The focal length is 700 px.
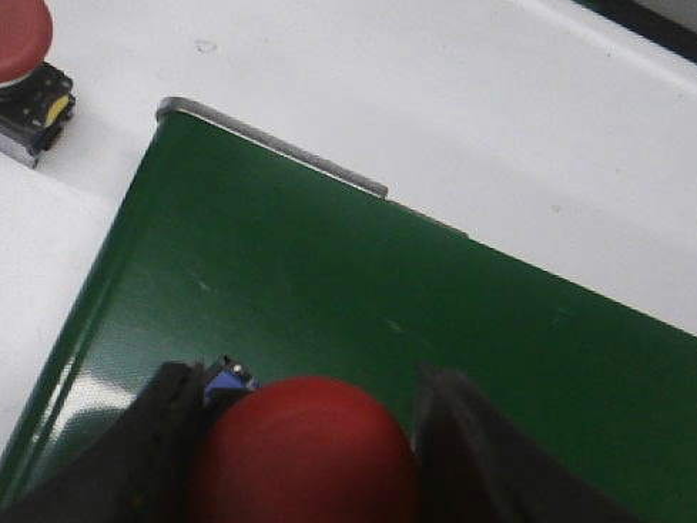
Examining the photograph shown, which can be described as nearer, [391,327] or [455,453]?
[455,453]

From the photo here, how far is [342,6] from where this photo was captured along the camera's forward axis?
331mm

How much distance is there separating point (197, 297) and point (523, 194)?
18.6 centimetres

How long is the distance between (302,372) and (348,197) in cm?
6.0

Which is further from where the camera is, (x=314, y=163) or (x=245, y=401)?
(x=314, y=163)

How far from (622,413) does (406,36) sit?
19.6 cm

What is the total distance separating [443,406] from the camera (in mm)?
108

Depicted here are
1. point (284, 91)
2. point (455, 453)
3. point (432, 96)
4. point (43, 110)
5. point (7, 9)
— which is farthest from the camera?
point (432, 96)

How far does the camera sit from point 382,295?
227mm

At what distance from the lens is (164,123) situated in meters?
0.222

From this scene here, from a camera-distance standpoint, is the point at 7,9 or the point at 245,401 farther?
the point at 7,9

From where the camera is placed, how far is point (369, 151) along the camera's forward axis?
317 millimetres

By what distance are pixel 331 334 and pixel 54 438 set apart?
0.085 metres

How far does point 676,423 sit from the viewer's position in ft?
0.816

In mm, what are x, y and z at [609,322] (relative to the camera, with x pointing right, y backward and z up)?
(90, -250, -21)

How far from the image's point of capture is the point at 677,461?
9.66 inches

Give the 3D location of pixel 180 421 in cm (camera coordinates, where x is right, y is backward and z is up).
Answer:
(-2.5, -10.4, -2.4)

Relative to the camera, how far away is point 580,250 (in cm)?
33.9

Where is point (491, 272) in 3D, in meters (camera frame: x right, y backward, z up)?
(0.048, -0.241, -0.004)

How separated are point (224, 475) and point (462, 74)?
0.910ft

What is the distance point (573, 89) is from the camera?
0.360 meters

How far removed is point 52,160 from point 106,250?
0.283 feet

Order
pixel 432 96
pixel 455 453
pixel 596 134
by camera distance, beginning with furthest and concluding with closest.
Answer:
pixel 596 134 > pixel 432 96 > pixel 455 453
